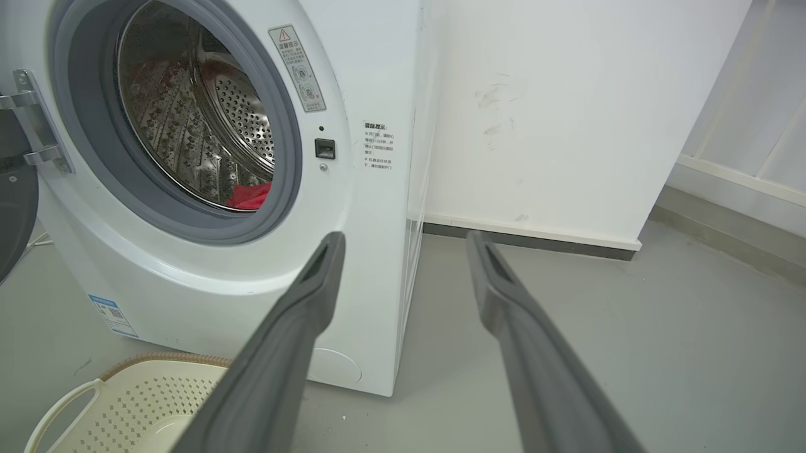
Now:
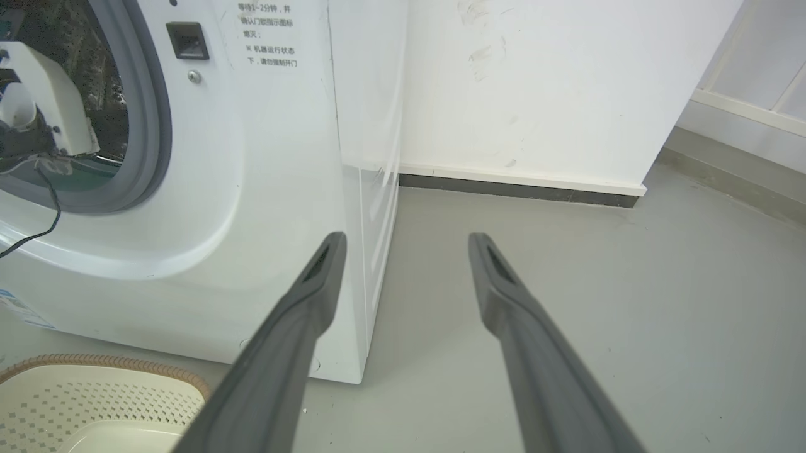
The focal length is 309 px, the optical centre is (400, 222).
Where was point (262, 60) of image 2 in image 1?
[372, 165]
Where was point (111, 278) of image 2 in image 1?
[216, 293]
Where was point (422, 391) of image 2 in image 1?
[442, 408]
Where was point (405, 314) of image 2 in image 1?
[427, 343]
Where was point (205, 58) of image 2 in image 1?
[332, 158]
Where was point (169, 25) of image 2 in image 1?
[316, 140]
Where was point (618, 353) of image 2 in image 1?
[613, 387]
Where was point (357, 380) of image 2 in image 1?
[389, 393]
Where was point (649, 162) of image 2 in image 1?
[642, 219]
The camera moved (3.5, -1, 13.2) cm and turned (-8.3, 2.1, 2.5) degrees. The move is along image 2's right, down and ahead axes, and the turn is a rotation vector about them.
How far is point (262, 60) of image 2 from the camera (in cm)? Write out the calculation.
In image 1: (372, 165)
Lens distortion: small
Corrected for the turn = (372, 165) rotated by (8.3, -2.1, -2.5) degrees = (356, 118)
Shift in x = 356 - 262 = 94 px
Pixels from centre = 356 - 400 = -44 px
Depth = (focal length * move right - pixels from centre * move ahead) / shift = (309 * 3.5 - (-44) * 13.2) / 94 = (1081.5 - (-580.8)) / 94 = 1662.3 / 94 = 17.7 cm
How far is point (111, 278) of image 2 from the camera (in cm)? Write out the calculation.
In image 1: (216, 293)
Lens distortion: too large to triangulate
Depth ~ 34.7 cm
